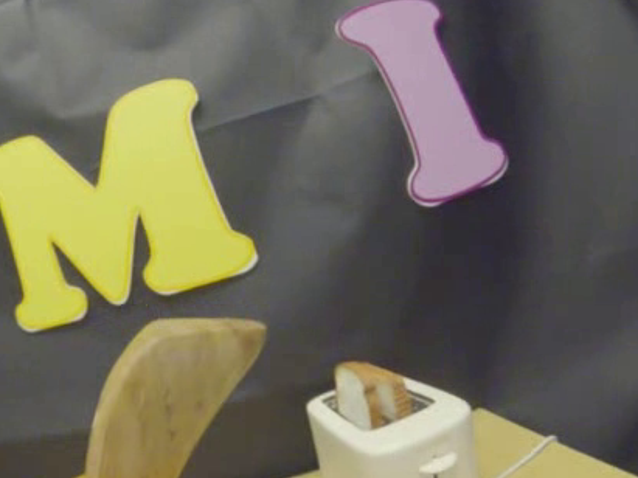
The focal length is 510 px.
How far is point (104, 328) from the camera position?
2.022ft

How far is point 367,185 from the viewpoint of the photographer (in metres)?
0.654

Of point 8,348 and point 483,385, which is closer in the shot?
point 8,348

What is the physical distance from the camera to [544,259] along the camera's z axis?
70.8cm

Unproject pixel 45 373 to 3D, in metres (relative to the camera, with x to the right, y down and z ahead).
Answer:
(-0.365, 0.210, 0.601)

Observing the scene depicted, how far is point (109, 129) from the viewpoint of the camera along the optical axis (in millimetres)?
637

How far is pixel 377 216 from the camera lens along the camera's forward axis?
655 mm

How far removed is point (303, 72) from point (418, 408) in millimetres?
486

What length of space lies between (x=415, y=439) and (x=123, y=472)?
41.1cm

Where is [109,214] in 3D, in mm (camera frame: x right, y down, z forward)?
(-271, -40, 628)

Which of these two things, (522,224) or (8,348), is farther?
(522,224)

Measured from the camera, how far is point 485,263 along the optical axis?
27.25 inches

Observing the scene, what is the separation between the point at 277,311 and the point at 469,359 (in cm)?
30.1

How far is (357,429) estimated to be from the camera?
1.678ft

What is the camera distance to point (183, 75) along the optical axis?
65.0 cm

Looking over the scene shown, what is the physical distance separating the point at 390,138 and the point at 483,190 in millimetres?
152

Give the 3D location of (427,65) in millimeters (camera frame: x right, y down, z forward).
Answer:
(170, -266, 667)

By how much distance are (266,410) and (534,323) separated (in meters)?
0.423

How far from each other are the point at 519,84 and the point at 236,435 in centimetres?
69.2

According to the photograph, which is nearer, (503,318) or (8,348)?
(8,348)

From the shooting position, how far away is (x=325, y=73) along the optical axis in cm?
66.0
